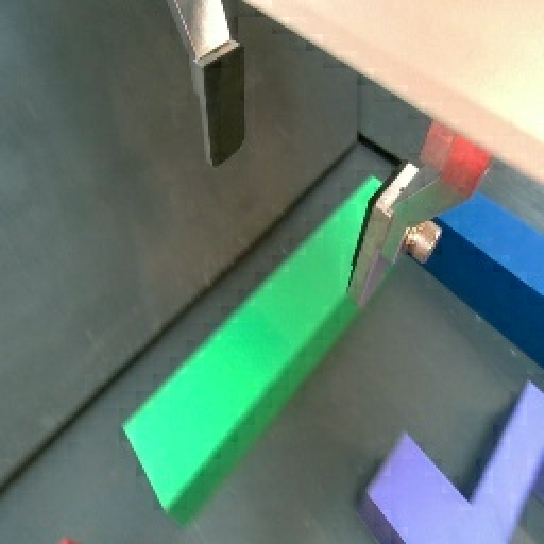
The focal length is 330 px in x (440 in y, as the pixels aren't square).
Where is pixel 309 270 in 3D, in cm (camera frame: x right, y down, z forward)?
(2.6, -0.2, 19.9)

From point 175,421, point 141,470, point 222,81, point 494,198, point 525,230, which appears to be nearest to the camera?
point 222,81

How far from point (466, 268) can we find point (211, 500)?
0.621 feet

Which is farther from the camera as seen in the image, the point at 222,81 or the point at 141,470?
the point at 141,470

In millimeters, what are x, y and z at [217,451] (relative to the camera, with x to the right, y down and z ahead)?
(-22, 62, 156)

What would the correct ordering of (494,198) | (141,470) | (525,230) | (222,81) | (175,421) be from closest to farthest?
1. (222,81)
2. (175,421)
3. (141,470)
4. (525,230)
5. (494,198)

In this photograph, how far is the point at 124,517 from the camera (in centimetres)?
17.1

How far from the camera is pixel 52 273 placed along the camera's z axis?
0.600 ft

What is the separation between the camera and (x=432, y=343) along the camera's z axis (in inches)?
8.45

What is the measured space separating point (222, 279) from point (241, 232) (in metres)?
0.029

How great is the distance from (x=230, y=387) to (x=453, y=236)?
0.521ft

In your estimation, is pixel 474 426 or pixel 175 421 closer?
pixel 175 421

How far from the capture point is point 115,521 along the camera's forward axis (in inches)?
6.72

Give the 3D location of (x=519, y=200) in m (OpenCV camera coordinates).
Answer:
(0.191, -0.042, 0.248)

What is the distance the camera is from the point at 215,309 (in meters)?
0.231

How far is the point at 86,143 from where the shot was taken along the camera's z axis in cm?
19.1

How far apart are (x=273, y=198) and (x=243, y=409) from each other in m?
0.137

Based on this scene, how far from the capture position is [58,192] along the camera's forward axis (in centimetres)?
18.4

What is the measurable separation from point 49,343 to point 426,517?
19.9 cm

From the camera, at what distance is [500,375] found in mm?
203

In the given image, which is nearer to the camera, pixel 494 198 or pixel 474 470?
pixel 474 470

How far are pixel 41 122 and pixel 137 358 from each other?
116 millimetres

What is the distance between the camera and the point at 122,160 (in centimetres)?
20.2
